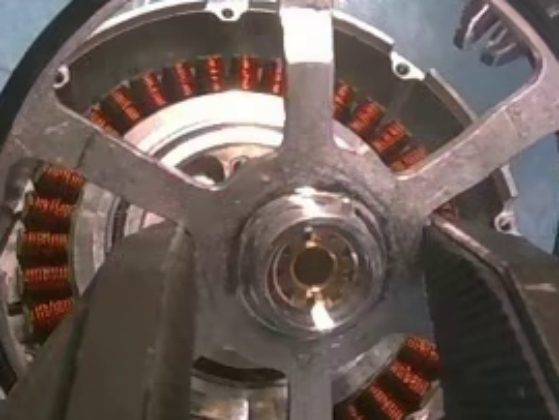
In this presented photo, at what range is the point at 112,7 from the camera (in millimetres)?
95

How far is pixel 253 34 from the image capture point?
120mm

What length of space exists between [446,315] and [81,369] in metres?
0.040

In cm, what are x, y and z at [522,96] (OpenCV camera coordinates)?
(2.8, -1.3, 9.8)

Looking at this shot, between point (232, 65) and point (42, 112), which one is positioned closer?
point (42, 112)

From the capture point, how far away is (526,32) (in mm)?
98

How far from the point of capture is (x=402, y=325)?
102 millimetres

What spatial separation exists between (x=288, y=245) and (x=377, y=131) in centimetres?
3.8

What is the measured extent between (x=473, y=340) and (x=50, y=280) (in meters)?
0.061

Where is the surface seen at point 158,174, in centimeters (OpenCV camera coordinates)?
(-1.4, -0.4, 9.4)

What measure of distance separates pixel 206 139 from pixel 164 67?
0.013 metres

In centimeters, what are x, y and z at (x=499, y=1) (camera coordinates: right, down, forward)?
(2.6, -2.5, 9.7)

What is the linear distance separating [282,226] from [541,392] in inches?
1.46

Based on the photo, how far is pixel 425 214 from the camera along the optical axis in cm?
9.9

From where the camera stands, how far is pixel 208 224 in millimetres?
95

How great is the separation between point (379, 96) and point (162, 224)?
51mm

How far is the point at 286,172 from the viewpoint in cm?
9.5

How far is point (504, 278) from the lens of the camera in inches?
3.07

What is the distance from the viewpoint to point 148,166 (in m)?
0.094
